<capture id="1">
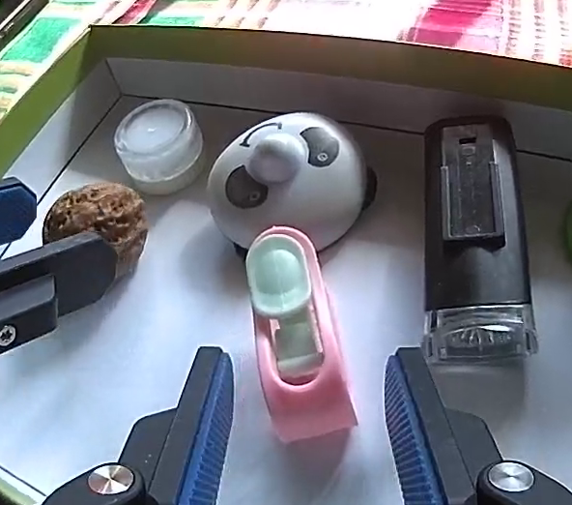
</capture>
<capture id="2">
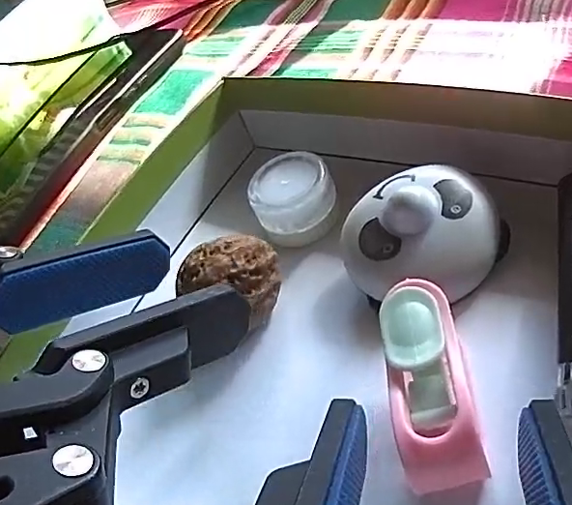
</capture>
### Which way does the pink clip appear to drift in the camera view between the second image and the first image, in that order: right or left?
Left

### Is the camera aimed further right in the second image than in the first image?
No

